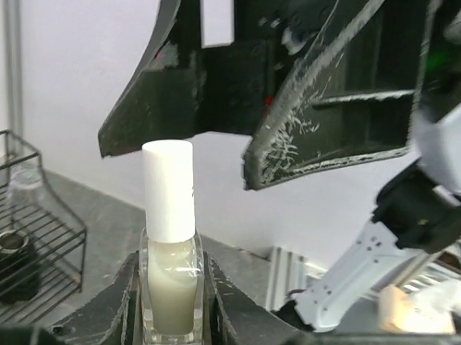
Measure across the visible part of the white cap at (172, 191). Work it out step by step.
Real size ≈ 1.5 cm
Opposite edges: (145, 192), (193, 191)
Size in pixels = √((193 − 145)² + (192 − 191)²) = 48 px
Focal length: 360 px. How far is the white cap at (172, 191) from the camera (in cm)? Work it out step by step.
Depth = focal length × real size / size in pixels = 360 × 1.5 / 48 = 11.2 cm
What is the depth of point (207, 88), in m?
0.214
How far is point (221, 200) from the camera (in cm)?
88.4
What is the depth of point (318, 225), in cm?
85.7
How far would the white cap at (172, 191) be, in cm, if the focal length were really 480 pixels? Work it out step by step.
Depth = focal length × real size / size in pixels = 480 × 1.5 / 48 = 15.0 cm
